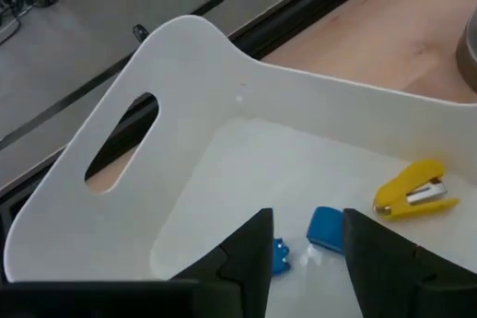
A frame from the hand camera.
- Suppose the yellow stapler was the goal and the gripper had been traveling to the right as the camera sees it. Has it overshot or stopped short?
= stopped short
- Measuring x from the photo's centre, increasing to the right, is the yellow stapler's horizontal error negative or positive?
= positive
